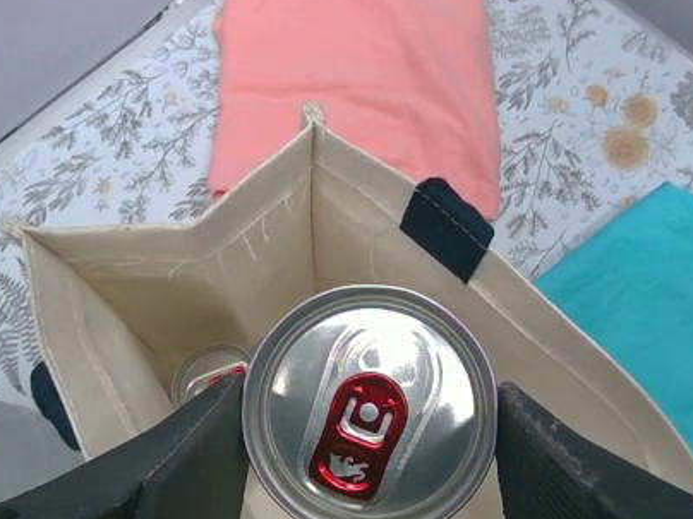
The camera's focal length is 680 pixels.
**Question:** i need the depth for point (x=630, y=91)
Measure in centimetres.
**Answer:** Roughly 58.8 cm from the viewpoint.

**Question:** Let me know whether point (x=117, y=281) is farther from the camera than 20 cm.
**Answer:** Yes.

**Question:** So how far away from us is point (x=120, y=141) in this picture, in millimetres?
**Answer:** Estimated at 573 mm.

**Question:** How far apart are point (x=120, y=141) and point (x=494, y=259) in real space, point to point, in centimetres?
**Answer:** Around 40.4 cm.

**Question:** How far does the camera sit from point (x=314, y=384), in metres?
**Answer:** 0.133 m.

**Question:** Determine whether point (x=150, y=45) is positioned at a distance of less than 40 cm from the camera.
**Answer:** No.

